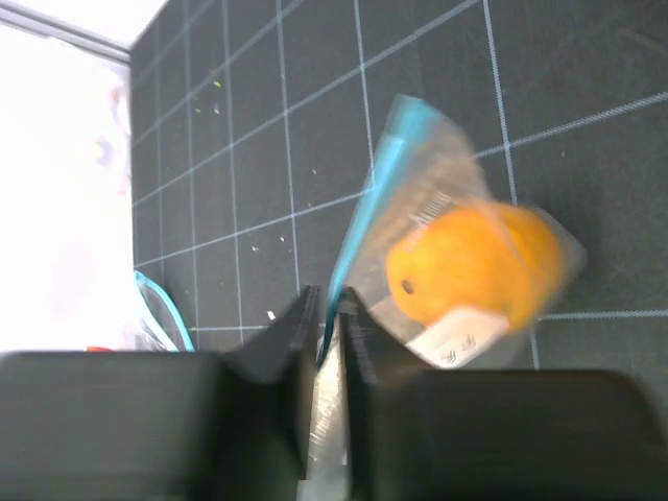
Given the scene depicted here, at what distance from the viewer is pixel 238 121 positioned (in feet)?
1.576

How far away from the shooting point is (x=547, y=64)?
0.797 ft

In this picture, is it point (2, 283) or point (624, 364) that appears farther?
point (2, 283)

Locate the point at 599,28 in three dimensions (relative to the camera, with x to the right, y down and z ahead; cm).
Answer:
(14.7, -12.3, 22.5)

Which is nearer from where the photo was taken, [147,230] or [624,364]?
[624,364]

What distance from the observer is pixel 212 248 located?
513 millimetres

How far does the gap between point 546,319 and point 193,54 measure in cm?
55.7

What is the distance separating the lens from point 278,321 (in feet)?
0.346

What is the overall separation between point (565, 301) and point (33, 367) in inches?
10.02

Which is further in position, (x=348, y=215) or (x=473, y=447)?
(x=348, y=215)

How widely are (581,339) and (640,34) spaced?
165 millimetres

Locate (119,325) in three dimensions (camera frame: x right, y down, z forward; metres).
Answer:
(-0.377, 0.131, 0.708)

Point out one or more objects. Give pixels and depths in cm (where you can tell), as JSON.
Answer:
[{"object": "orange-yellow fruit", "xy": [470, 266], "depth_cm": 17.3}, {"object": "teal zipper strip", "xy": [371, 199]}]

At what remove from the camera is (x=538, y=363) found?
24.3cm

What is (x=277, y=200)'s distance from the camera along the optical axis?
0.424 metres

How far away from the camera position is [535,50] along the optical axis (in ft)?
0.813

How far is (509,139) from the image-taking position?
0.847ft

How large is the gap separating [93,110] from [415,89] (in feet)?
2.016
